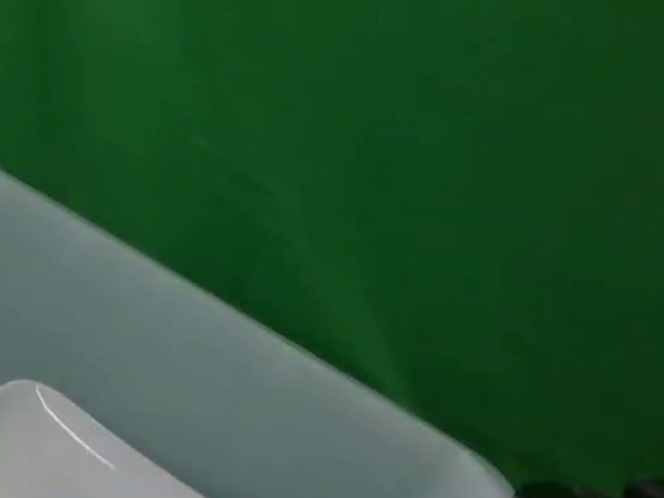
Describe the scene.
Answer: A smooth, dark green surface fills most of the view, with a few faint creases in it. A pale grey-white object with a straight edge and a rounded corner runs diagonally across the lower left. A glossy, lighter white shape with a rounded corner shows at the bottom left, and there are small dark patches at the bottom right.
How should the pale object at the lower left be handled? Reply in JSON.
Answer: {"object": "pale grey-white object with a rounded corner", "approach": "move slowly, as only part of it is in view", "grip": "hold gently by its straight edge", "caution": "avoid bumping the glossy white shape beside it"}
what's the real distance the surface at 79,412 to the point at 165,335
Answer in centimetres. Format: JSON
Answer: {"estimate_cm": 6.3}
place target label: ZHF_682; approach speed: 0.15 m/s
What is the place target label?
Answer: ZHF_682
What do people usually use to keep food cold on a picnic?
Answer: A cool box with ice packs
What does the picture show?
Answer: It shows a close view of a dark green surface with a pale, round-cornered object and a glossy white shape at the lower left.
